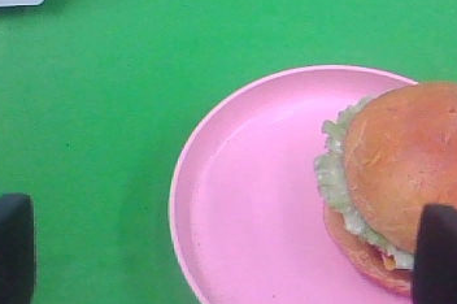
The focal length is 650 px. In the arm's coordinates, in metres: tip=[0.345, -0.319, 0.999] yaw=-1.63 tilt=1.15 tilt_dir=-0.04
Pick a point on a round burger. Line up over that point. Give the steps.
Round burger: pixel (438, 178)
Going straight down, the gripper lands: below the image
Error right in the image ≈ 0.099 m
Error up in the image ≈ 0.121 m
Image right, in the arm's axes = (cos(yaw), sin(yaw)) = (cos(-1.63), sin(-1.63)) = (-0.059, -0.998)
Image up, in the arm's axes = (-sin(yaw), cos(yaw)) = (0.998, -0.059)
Move = error right * image right + error up * image up = 0.099 * (-0.059, -0.998) + 0.121 * (0.998, -0.059) = (0.115, -0.106) m
Goal = tip + move = (0.345, -0.319) + (0.115, -0.106) = (0.460, -0.425) m
Length of the move = sqrt(0.115^2 + (-0.106)^2) = 0.156 m
Lined up already (within 0.02 m)? 0.156 >= 0.02, so no
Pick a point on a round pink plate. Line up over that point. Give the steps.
Round pink plate: pixel (244, 235)
Going straight down, the gripper lands: below the image
Error right in the image ≈ 0.009 m
Error up in the image ≈ 0.145 m
Image right, in the arm's axes = (cos(yaw), sin(yaw)) = (cos(-1.63), sin(-1.63)) = (-0.059, -0.998)
Image up, in the arm's axes = (-sin(yaw), cos(yaw)) = (0.998, -0.059)
Move = error right * image right + error up * image up = 0.009 * (-0.059, -0.998) + 0.145 * (0.998, -0.059) = (0.144, -0.018) m
Goal = tip + move = (0.345, -0.319) + (0.144, -0.018) = (0.489, -0.337) m
Length of the move = sqrt(0.144^2 + (-0.018)^2) = 0.145 m
Lined up already (within 0.02 m)? 0.145 >= 0.02, so no
